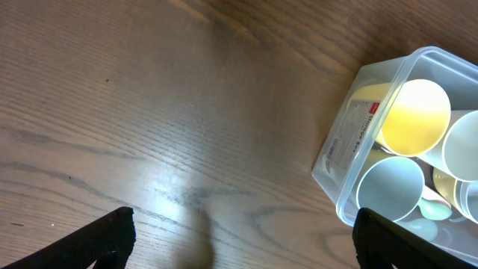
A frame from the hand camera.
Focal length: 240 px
1. Could you tell me how far to the left or right the container at pixel column 432, row 64 is from the fingers? [m] Just the number. Use signs: + is left.
-0.183
2. How far in the gripper's pointing direction does the container at pixel column 432, row 64 lie beyond the fingertips? [m] Just the number.
0.165
3. Give me the range from the camera to the yellow cup at pixel column 415, row 124. [m] Just the number.
0.255
4. How far apart sideways are the gripper tips and the yellow cup at pixel column 415, row 124, and in what direction? [m] Just the number. Count left as positive.
-0.186
5. wrist cam: the container at pixel column 432, row 64 above or below the jaws' center line, how far
[m] Just the number. Positive means up.
0.032
